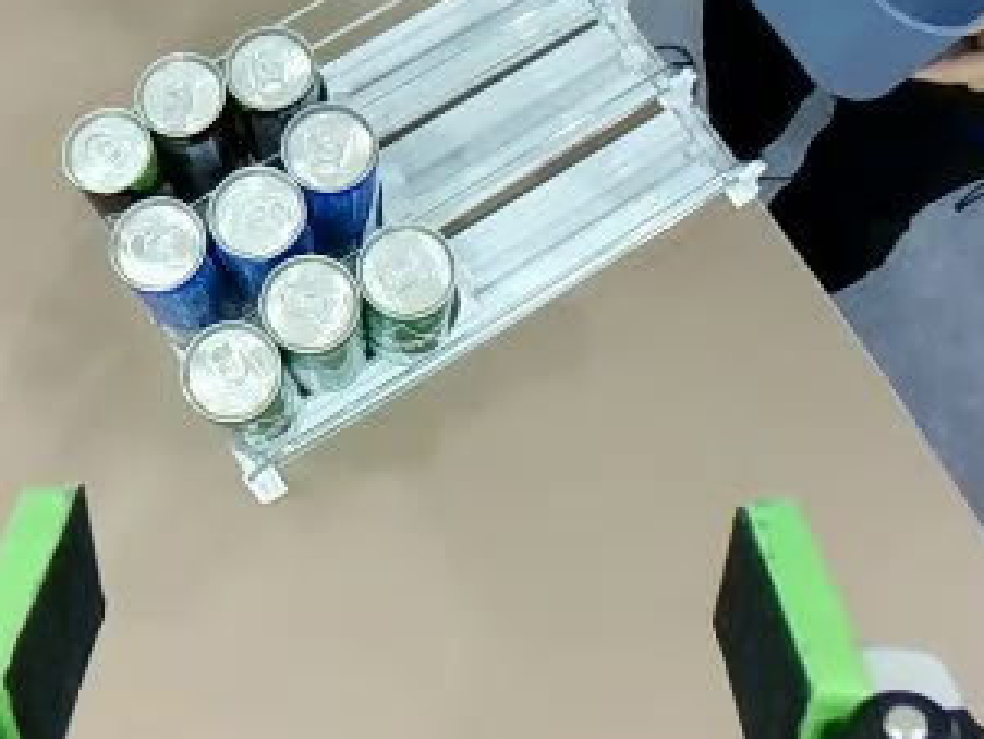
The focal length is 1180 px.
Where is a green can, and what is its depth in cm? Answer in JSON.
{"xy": [403, 266], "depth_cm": 60.1}
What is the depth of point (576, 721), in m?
0.65
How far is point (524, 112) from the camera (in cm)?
77.2
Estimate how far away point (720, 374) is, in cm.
71.8
